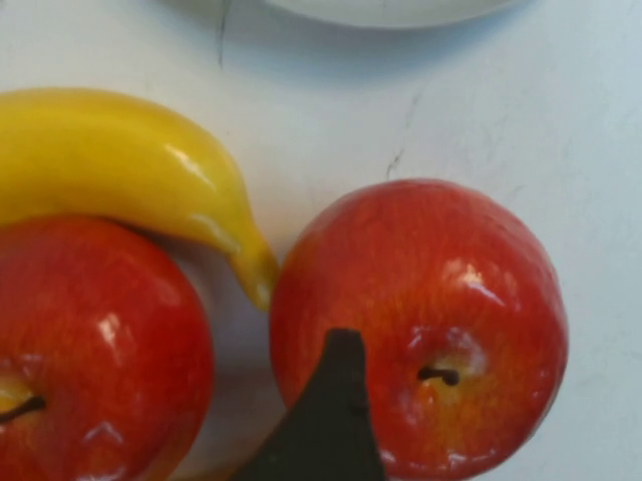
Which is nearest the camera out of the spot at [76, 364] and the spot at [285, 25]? the spot at [76, 364]
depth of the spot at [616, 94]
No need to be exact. approximately 194 millimetres
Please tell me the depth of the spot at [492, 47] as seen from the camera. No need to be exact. approximately 191 millimetres
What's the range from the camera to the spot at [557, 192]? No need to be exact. approximately 199 millimetres
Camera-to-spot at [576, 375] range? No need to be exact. approximately 211 millimetres
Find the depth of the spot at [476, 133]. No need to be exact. approximately 195 millimetres
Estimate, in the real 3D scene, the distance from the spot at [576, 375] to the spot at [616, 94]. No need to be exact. approximately 94 millimetres
